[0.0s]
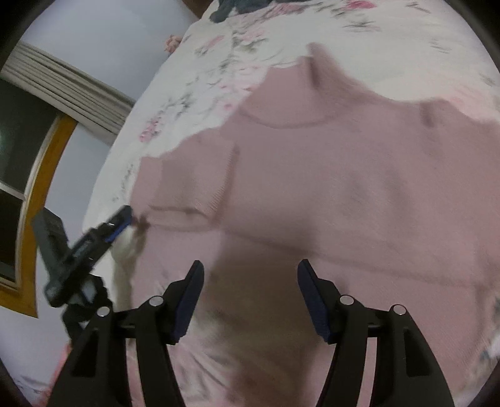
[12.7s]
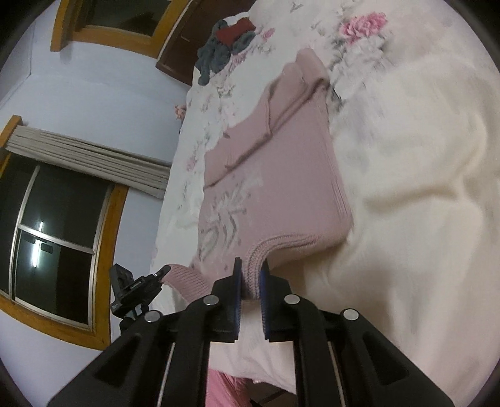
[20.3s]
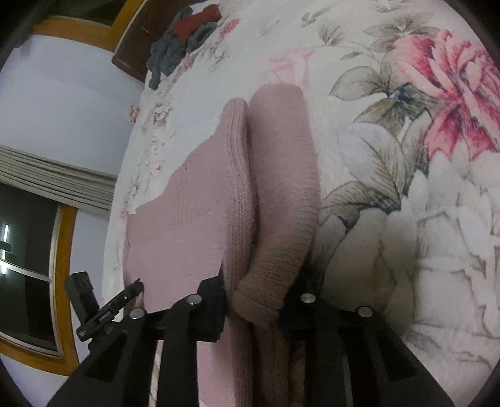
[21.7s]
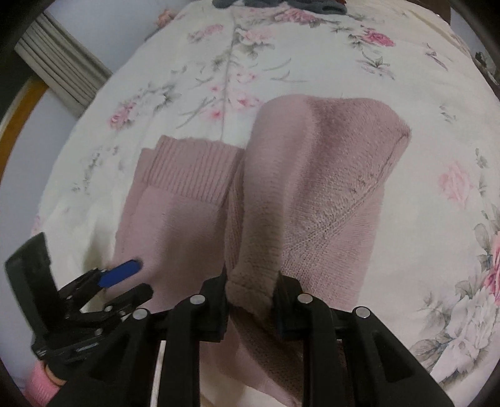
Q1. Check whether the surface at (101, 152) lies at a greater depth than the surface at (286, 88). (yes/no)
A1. Yes

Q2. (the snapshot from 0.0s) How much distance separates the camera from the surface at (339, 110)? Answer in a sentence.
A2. Along the camera's viewing axis, the surface at (339, 110) is 17.2cm out.

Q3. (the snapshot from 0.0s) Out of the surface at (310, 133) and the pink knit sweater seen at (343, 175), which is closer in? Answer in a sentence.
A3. Of the surface at (310, 133) and the pink knit sweater seen at (343, 175), the one in front from the camera's view is the pink knit sweater seen at (343, 175).

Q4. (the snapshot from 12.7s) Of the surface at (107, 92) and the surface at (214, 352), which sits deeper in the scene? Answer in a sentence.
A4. Of the surface at (107, 92) and the surface at (214, 352), the more remote from the camera is the surface at (107, 92).

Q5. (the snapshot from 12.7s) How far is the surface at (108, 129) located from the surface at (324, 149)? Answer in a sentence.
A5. The distance separating the surface at (108, 129) and the surface at (324, 149) is roughly 182.0cm.

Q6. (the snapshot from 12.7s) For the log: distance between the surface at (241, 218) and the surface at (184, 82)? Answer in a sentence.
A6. As the crow flies, the surface at (241, 218) to the surface at (184, 82) is 190.3cm.

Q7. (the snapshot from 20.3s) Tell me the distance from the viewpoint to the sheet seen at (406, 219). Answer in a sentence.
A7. The sheet seen at (406, 219) is at a depth of 6.4cm.

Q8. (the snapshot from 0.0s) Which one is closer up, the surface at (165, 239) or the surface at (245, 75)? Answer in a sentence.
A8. Of the surface at (165, 239) and the surface at (245, 75), the shallower in depth is the surface at (165, 239).

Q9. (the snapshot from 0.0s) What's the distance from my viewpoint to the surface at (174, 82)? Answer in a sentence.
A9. The distance between the lens and the surface at (174, 82) is 51.1cm.

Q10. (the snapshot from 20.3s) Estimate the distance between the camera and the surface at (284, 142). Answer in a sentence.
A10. The surface at (284, 142) lies at roughly 10.8cm from the camera.

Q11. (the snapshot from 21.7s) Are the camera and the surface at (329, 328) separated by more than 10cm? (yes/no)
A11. No

